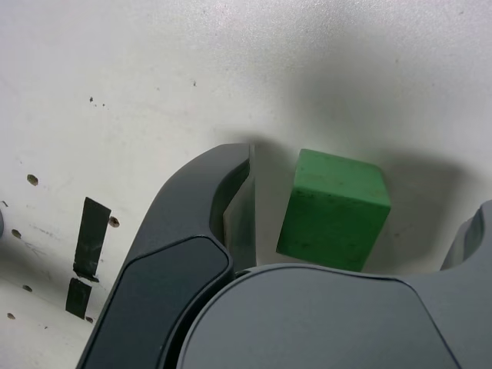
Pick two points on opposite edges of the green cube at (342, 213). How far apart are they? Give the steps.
Real size ≈ 3.8 cm
Edges: (289, 200), (383, 223)
Apparent size = √((383 − 289)² + (223 − 200)²) = 97 px
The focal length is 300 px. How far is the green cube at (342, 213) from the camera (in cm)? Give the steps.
Distance = focal length × real size ÷ apparent size = 300 × 3.8 ÷ 97 = 11.8 cm
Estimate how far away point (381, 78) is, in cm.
13.3
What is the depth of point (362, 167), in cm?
14.2
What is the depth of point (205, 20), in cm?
13.7
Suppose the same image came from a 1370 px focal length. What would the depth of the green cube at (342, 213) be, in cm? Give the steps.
Distance = focal length × real size ÷ apparent size = 1370 × 3.8 ÷ 97 = 53.7 cm
